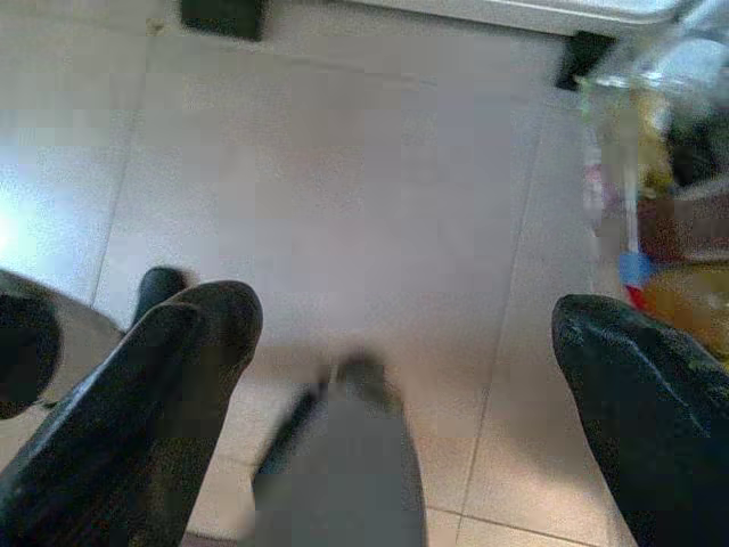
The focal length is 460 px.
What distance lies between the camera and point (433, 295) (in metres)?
0.615

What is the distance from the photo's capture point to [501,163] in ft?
2.034

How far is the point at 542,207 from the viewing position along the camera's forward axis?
2.040ft

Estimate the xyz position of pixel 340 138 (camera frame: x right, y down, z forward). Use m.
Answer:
(-0.034, -0.176, 0.625)

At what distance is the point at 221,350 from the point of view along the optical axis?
0.270 ft

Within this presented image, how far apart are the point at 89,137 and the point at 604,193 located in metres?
0.687

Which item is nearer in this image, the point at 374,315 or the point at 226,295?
the point at 226,295

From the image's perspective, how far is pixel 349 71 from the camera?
24.45 inches

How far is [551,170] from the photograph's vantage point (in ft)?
2.025

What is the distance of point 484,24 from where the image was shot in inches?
24.00

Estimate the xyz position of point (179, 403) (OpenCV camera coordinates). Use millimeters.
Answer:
(-27, 20, 67)

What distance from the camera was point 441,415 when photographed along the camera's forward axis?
0.612 meters

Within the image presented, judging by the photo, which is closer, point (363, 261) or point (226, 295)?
point (226, 295)

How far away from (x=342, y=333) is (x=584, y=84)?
17.94 inches

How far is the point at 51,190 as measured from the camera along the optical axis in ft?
2.085

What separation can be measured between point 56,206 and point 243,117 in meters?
0.288

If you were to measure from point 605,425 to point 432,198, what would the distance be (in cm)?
56.1

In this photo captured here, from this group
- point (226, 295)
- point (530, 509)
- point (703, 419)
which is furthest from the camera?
point (530, 509)

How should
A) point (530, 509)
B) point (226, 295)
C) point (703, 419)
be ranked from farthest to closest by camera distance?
1. point (530, 509)
2. point (226, 295)
3. point (703, 419)

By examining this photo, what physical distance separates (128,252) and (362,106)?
38.0 centimetres

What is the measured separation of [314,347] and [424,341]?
0.148 meters

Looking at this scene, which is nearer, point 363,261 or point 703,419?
point 703,419

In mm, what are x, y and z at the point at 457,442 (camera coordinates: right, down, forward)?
(123, 231, 611)
